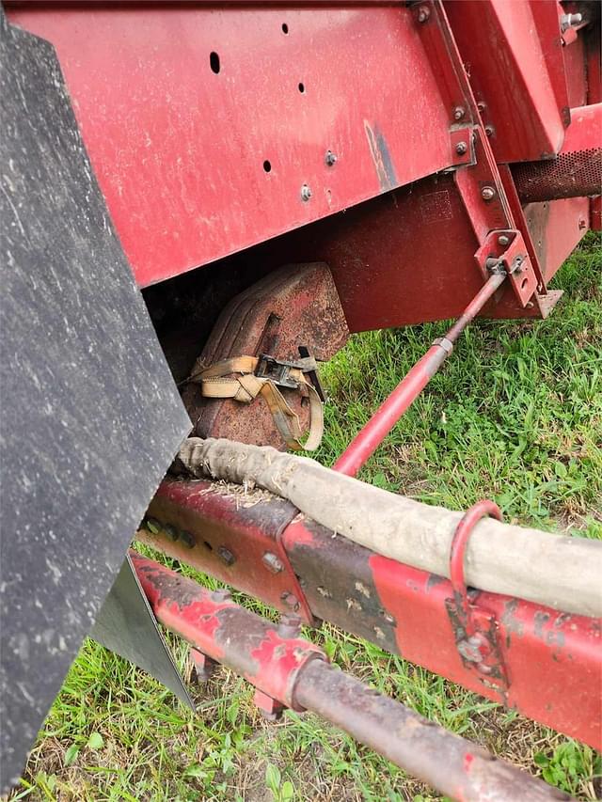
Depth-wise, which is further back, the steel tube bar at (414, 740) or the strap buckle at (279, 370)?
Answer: strap buckle
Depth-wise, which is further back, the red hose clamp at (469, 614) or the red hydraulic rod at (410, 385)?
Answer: red hydraulic rod
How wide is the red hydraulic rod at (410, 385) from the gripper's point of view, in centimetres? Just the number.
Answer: 4
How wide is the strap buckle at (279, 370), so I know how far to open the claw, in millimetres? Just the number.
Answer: 48
